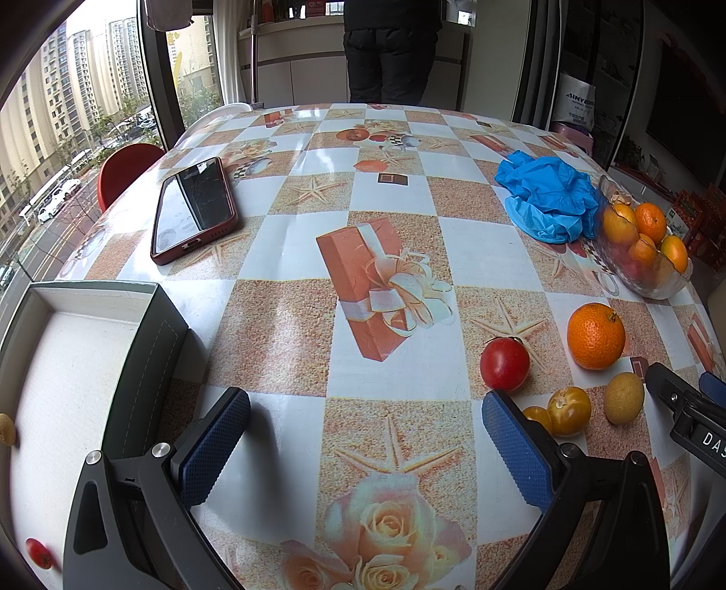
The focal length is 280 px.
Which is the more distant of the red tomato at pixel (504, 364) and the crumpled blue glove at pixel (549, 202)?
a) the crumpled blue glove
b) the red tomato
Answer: a
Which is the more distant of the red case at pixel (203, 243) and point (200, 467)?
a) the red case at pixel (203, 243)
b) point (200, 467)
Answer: a
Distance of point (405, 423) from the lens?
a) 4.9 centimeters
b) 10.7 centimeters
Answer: b
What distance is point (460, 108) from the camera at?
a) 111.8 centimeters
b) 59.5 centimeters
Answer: a
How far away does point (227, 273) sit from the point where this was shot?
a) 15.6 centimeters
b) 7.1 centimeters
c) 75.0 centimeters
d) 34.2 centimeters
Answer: a
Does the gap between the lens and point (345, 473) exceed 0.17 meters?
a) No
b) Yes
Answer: a
